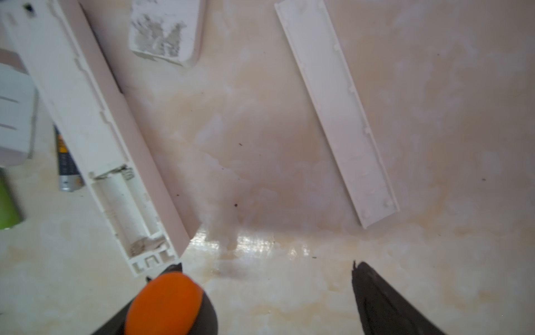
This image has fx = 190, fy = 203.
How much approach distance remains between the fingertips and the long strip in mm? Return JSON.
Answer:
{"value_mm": 65}
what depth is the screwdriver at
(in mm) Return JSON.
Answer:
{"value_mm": 61}
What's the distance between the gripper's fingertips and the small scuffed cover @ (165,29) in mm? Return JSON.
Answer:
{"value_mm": 137}
